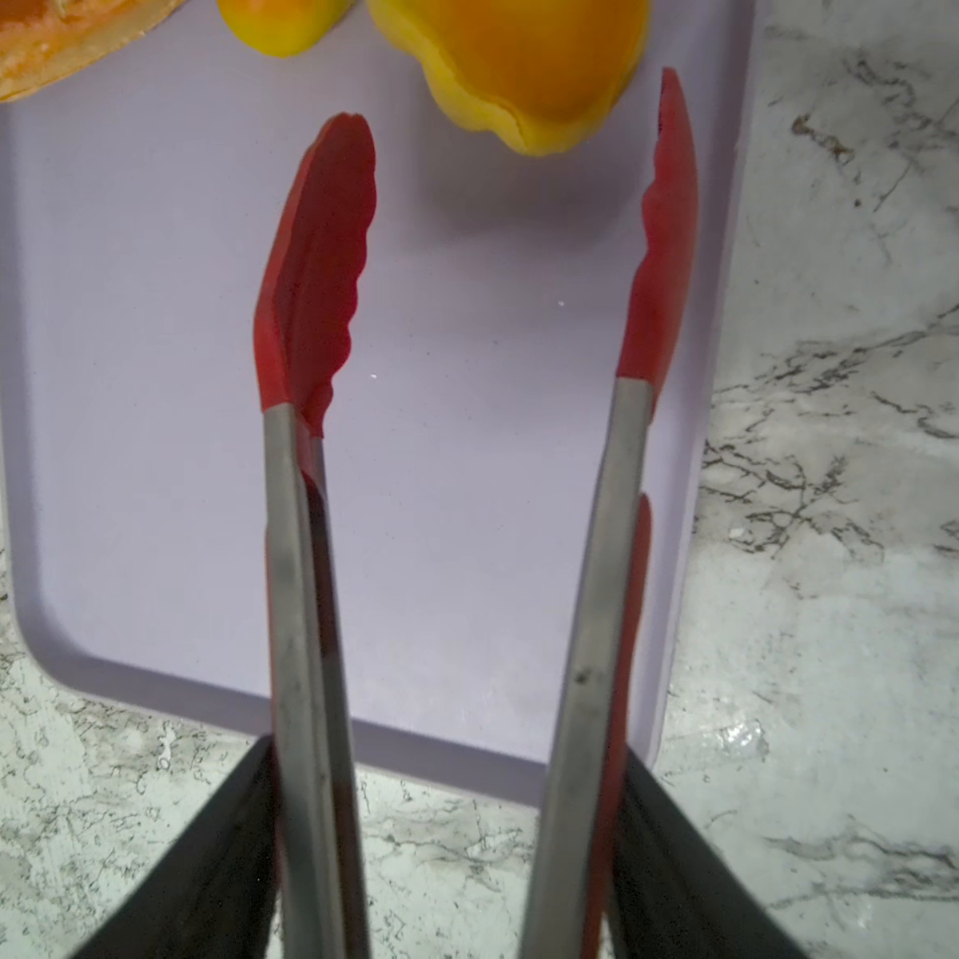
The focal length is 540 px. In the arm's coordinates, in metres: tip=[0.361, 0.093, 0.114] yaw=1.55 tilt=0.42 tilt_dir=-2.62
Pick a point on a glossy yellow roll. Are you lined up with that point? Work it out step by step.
Glossy yellow roll: pixel (529, 68)
Going straight down, the gripper lands at: (511, 588)
Error right in the image ≈ 0.006 m
Error up in the image ≈ 0.135 m
Image right, in the arm's axes = (cos(yaw), sin(yaw)) = (cos(1.55), sin(1.55)) = (0.021, 1.000)
Image up, in the arm's axes = (-sin(yaw), cos(yaw)) = (-1.000, 0.021)
Move = error right × image right + error up × image up = 0.006 × (0.021, 1.000) + 0.135 × (-1.000, 0.021) = (-0.135, 0.009) m
Target = tip + move = (0.361, 0.093) + (-0.135, 0.009) = (0.226, 0.102) m
Distance to move = √((-0.135)² + 0.009²) = 0.135 m
Lined up (within 0.02 m)? 0.135 ≥ 0.02, so no
